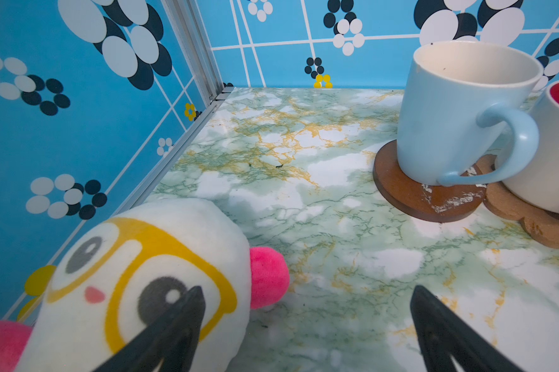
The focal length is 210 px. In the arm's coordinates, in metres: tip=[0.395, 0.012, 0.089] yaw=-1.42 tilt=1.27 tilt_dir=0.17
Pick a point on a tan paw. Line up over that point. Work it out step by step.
Tan paw: pixel (546, 232)
Spot straight below the gripper: (310, 340)
Offset right in the image ≈ 0.214 m
Offset up in the image ≈ 0.070 m
Image right, in the arm's axes = (cos(yaw), sin(yaw)) = (cos(-1.42), sin(-1.42)) = (0.150, -0.989)
Image up, in the arm's axes = (-sin(yaw), cos(yaw)) = (0.989, 0.150)
Move = offset right · image right + offset up · image up = 0.214 · (0.150, -0.989) + 0.070 · (0.989, 0.150) = (0.101, -0.201) m
Goal = tip + move = (0.395, 0.012) + (0.101, -0.201) = (0.496, -0.189) m
Distance to move = √(0.101² + (-0.201)²) = 0.225 m
Lined up already (within 0.02 m)? 0.225 ≥ 0.02, so no
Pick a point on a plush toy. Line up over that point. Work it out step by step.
Plush toy: pixel (137, 278)
Spot straight below the gripper: (310, 340)
Offset right in the image ≈ -0.083 m
Offset up in the image ≈ 0.010 m
Image right, in the arm's axes = (cos(yaw), sin(yaw)) = (cos(-1.42), sin(-1.42)) = (0.150, -0.989)
Image up, in the arm's axes = (-sin(yaw), cos(yaw)) = (0.989, 0.150)
Move = offset right · image right + offset up · image up = -0.083 · (0.150, -0.989) + 0.010 · (0.989, 0.150) = (-0.003, 0.084) m
Goal = tip + move = (0.395, 0.012) + (-0.003, 0.084) = (0.392, 0.096) m
Distance to move = √((-0.003)² + 0.084²) = 0.084 m
Lined up already (within 0.02 m)? 0.084 ≥ 0.02, so no
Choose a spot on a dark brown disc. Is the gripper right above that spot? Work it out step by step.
Dark brown disc: pixel (425, 202)
Spot straight below the gripper: (310, 340)
Offset right in the image ≈ 0.118 m
Offset up in the image ≈ 0.101 m
Image right, in the arm's axes = (cos(yaw), sin(yaw)) = (cos(-1.42), sin(-1.42)) = (0.150, -0.989)
Image up, in the arm's axes = (-sin(yaw), cos(yaw)) = (0.989, 0.150)
Move = offset right · image right + offset up · image up = 0.118 · (0.150, -0.989) + 0.101 · (0.989, 0.150) = (0.118, -0.102) m
Goal = tip + move = (0.395, 0.012) + (0.118, -0.102) = (0.513, -0.090) m
Distance to move = √(0.118² + (-0.102)²) = 0.156 m
Lined up (within 0.02 m)? 0.156 ≥ 0.02, so no
